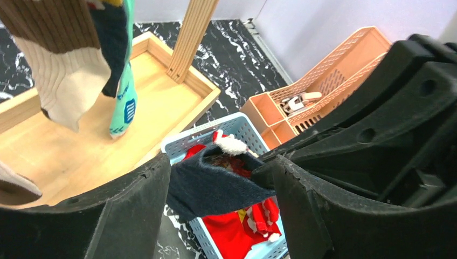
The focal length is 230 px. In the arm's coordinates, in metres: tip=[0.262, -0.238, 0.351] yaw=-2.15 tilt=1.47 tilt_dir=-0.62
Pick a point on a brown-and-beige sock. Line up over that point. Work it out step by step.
Brown-and-beige sock: at (49, 25)
Spot straight below the gripper: (216, 163)
Gap right in the picture ≈ -0.136 m
Gap up in the picture ≈ 0.102 m
Picture right, in the arm's axes = (cos(yaw), sin(yaw)) = (cos(-2.15), sin(-2.15)) = (-0.547, -0.837)
Picture up, in the arm's axes = (-sin(yaw), cos(yaw)) = (0.837, -0.547)
Move = gap right × picture right + gap up × picture up = -0.136 × (-0.547, -0.837) + 0.102 × (0.837, -0.547) = (0.160, 0.058) m
New position = tip + move = (0.262, -0.238) + (0.160, 0.058) = (0.422, -0.180) m
Length of the move = √(0.160² + 0.058²) = 0.170 m
Lined up before the move (within 0.02 m)? 0.170 ≥ 0.02, so no
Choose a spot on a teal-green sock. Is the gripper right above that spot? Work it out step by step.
Teal-green sock: at (123, 98)
Spot straight below the gripper: (216, 163)
Gap right in the picture ≈ -0.091 m
Gap up in the picture ≈ 0.195 m
Picture right, in the arm's axes = (cos(yaw), sin(yaw)) = (cos(-2.15), sin(-2.15)) = (-0.547, -0.837)
Picture up, in the arm's axes = (-sin(yaw), cos(yaw)) = (0.837, -0.547)
Move = gap right × picture right + gap up × picture up = -0.091 × (-0.547, -0.837) + 0.195 × (0.837, -0.547) = (0.213, -0.030) m
New position = tip + move = (0.262, -0.238) + (0.213, -0.030) = (0.475, -0.268) m
Length of the move = √(0.213² + (-0.030)²) = 0.215 m
Lined up (within 0.02 m)? 0.215 ≥ 0.02, so no
